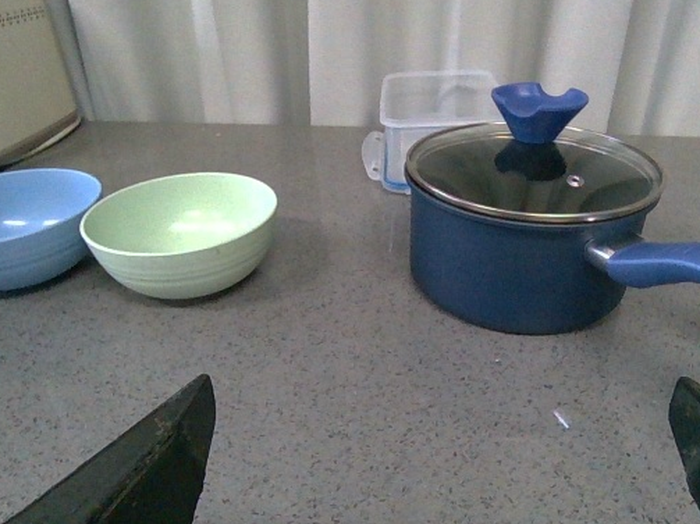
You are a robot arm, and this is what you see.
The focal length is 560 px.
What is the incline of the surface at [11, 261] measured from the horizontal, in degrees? 76°
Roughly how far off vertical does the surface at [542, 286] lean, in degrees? 5°
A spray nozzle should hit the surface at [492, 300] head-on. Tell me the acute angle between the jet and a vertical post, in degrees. 84°
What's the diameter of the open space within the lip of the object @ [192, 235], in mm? 128 mm
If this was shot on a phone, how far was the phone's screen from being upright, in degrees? 30°
